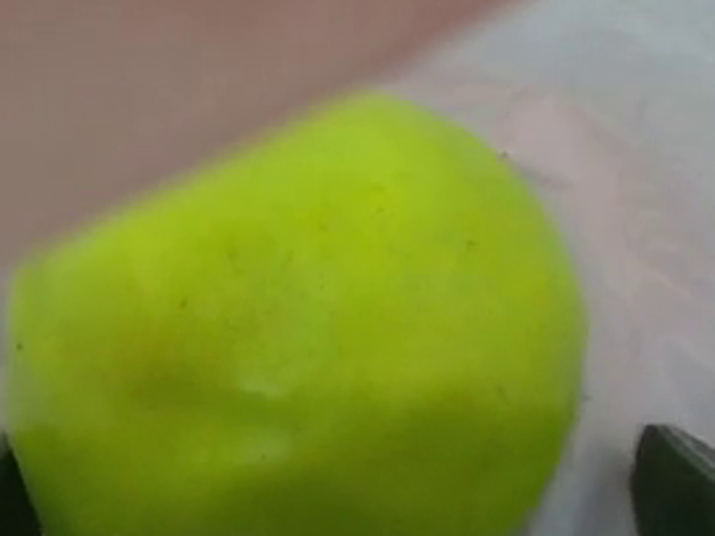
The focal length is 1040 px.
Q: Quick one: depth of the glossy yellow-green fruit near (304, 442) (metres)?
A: 0.105 metres
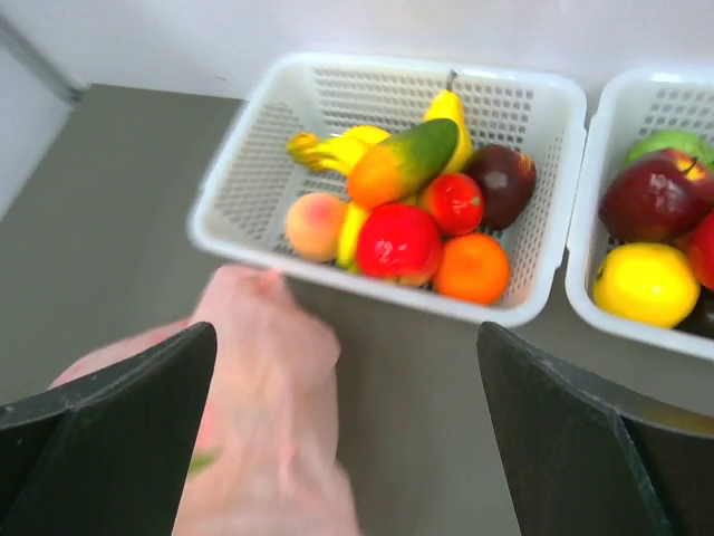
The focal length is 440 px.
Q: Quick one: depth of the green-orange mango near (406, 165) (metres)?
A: 0.420 metres
